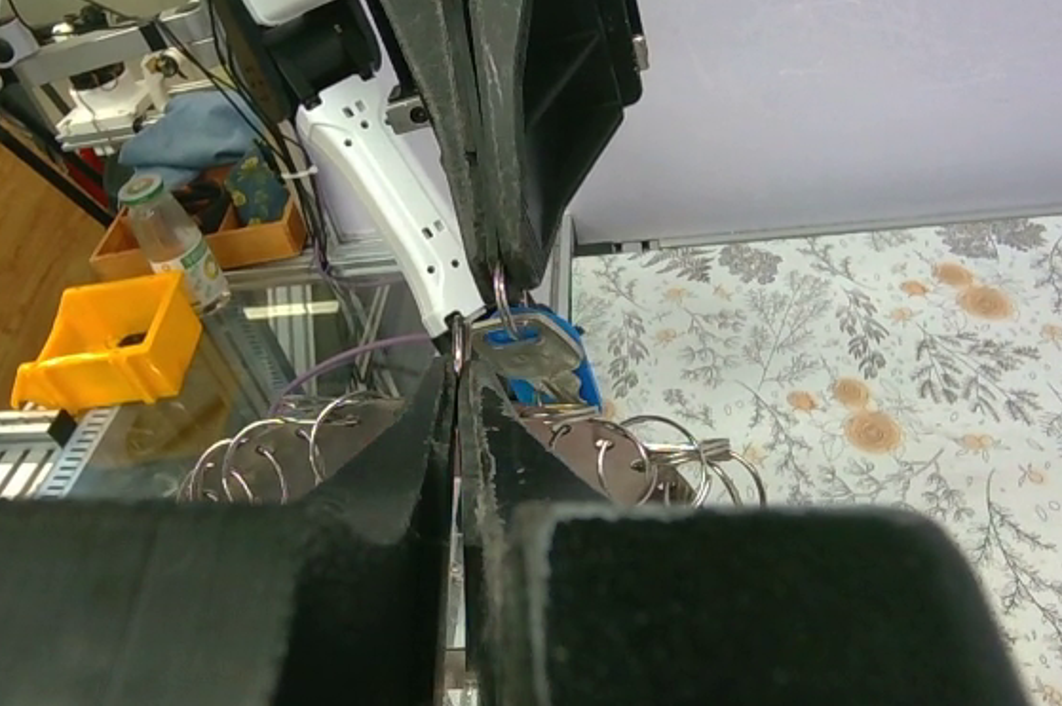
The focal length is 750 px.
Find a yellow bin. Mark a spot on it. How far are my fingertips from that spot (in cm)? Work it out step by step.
Where the fingertips would meet: at (461, 370), depth ≈ 14.9 cm
Yellow bin: at (139, 359), depth ≈ 71.3 cm
Ahead = object depth - fingertip depth = 71.3 - 14.9 = 56.4 cm
Right of the fingertips ≈ -31.2 cm
Down from the fingertips ≈ 6.0 cm
Distance = √(ahead² + right² + down²) = √(56.4² + (-31.2)² + 6.0²) = 64.7 cm
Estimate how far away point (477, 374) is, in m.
0.131
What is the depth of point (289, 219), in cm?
88.2
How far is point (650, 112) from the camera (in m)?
0.762
